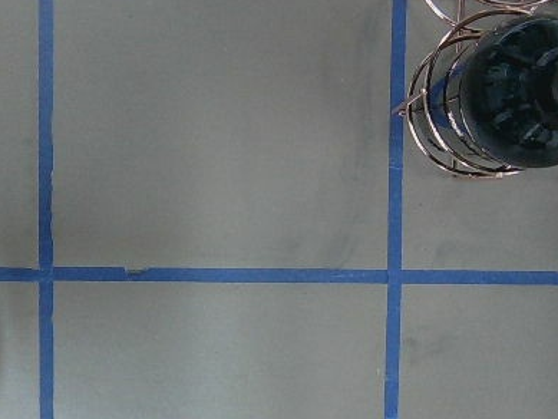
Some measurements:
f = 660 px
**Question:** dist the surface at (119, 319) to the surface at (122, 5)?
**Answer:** 21.7 centimeters

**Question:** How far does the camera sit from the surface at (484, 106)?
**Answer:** 29.8 centimeters

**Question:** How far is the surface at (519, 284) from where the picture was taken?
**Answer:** 46.0 centimeters

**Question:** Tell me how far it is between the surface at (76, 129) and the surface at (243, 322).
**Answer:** 17.6 centimeters

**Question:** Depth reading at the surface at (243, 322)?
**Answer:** 46.9 centimeters

